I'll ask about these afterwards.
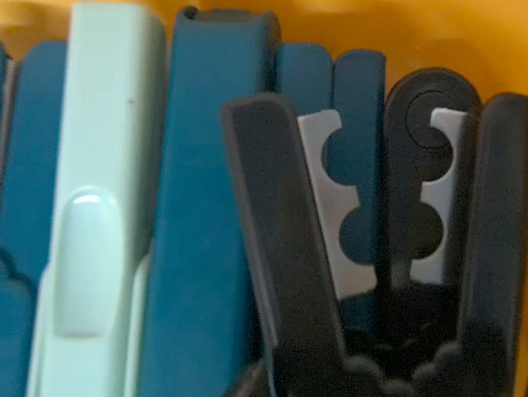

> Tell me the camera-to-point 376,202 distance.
~127 millimeters
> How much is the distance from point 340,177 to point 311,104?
~22 millimeters
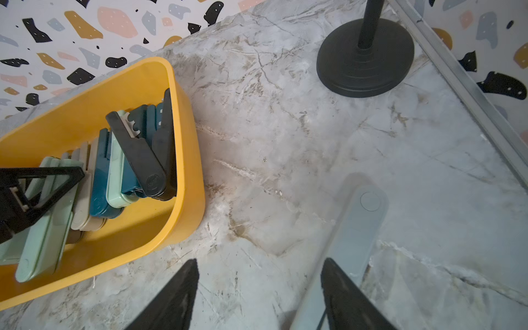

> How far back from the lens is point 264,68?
~296 millimeters
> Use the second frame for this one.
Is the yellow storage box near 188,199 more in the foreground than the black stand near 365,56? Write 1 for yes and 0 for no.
1
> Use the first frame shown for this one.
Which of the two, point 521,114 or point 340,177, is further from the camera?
Point 340,177
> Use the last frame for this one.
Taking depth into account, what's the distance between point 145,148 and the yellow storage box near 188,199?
~94 millimeters
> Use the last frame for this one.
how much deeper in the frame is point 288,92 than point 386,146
~59 millimeters
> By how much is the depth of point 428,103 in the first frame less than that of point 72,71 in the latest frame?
306 millimeters
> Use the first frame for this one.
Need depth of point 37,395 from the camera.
~138 millimeters
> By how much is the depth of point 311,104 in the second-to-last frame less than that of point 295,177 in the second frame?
94 millimeters
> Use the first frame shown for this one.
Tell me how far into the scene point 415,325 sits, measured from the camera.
~110 millimeters
